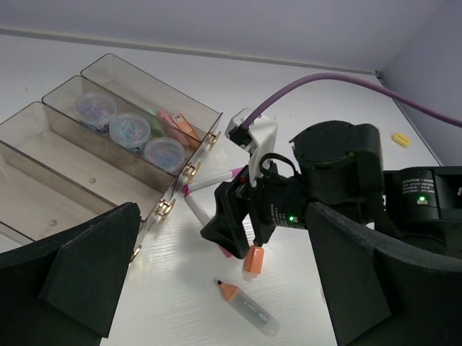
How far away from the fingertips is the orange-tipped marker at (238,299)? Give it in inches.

11.1

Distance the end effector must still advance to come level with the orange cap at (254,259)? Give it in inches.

3.5

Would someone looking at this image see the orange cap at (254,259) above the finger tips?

no

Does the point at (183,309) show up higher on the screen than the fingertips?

no

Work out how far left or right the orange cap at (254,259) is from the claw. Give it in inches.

right 1.5

